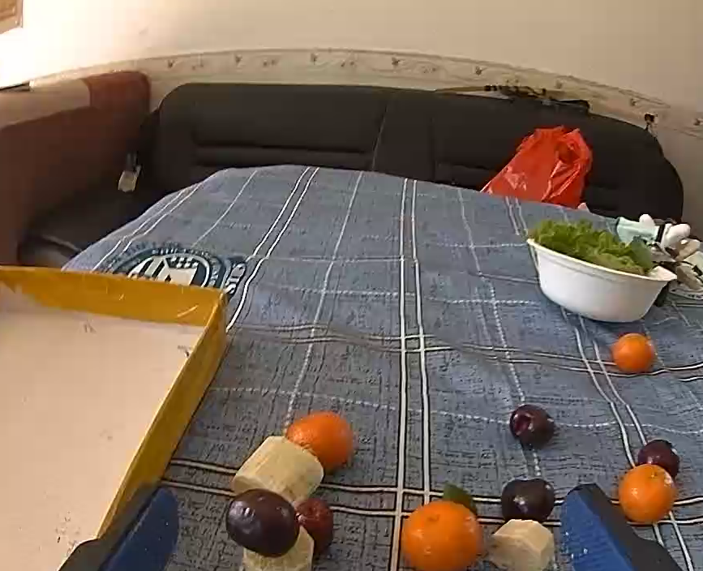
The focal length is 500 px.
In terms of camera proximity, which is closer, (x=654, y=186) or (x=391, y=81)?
(x=654, y=186)

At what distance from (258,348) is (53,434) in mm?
162

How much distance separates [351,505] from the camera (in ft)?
0.790

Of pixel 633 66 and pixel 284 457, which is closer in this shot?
pixel 284 457

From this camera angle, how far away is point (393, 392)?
325 mm

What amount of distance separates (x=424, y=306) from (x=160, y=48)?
1.847 meters

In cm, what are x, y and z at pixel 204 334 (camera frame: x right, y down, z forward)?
(-9.3, 3.0, 30.6)

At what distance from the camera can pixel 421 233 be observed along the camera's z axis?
60.9cm

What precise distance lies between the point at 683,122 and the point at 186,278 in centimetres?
187.0

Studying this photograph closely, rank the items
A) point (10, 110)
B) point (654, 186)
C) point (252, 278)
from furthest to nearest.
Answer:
1. point (654, 186)
2. point (10, 110)
3. point (252, 278)

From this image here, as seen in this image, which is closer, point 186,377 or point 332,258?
point 186,377

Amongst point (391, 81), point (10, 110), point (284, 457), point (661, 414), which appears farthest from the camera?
point (391, 81)

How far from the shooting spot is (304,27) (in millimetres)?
1657

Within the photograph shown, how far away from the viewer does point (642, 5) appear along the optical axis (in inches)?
54.93

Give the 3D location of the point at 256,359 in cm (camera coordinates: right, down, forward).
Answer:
(-6.8, 5.2, 35.0)

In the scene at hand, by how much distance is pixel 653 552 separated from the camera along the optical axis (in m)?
0.070

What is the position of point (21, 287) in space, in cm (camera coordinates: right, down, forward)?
(-28.5, -0.7, 36.4)

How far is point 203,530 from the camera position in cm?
21.7

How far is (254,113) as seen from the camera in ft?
5.267

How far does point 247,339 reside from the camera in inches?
14.79

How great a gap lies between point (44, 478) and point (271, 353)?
18.4cm

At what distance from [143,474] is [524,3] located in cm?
183.3

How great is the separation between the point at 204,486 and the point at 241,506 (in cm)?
8.1
